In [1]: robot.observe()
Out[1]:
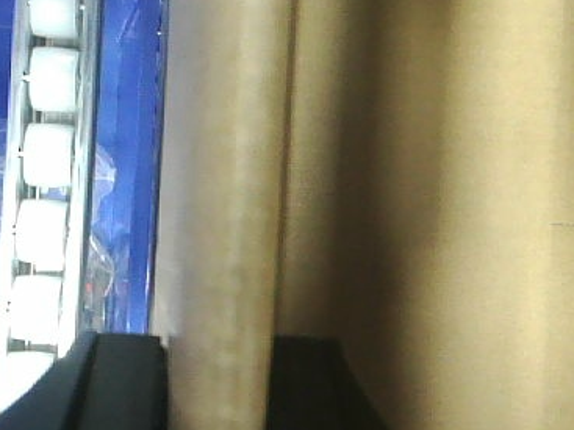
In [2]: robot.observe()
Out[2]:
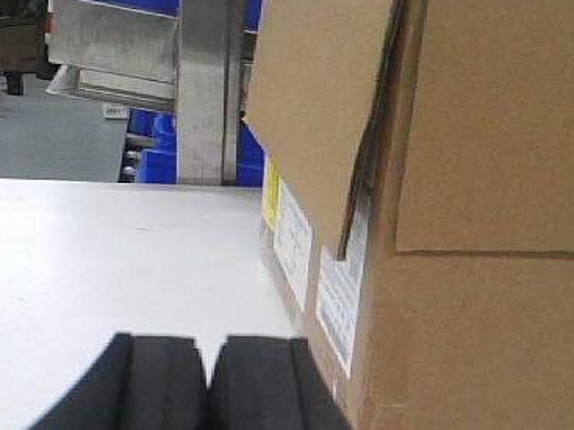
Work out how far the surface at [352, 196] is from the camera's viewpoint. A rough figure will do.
It's roughly 33 cm from the lens.
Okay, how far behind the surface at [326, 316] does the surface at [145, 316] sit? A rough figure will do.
8 cm.
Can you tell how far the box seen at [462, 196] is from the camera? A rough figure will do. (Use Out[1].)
Roughly 33 cm from the viewpoint.
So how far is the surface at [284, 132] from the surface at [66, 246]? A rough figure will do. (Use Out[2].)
The distance is about 22 cm.
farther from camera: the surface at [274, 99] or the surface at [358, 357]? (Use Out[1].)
Probably the surface at [358, 357].
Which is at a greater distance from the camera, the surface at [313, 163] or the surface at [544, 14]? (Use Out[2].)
Probably the surface at [313, 163].
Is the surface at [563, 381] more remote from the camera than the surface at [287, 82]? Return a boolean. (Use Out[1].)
True
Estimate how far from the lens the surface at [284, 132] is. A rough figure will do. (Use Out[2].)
The depth is 43 cm.
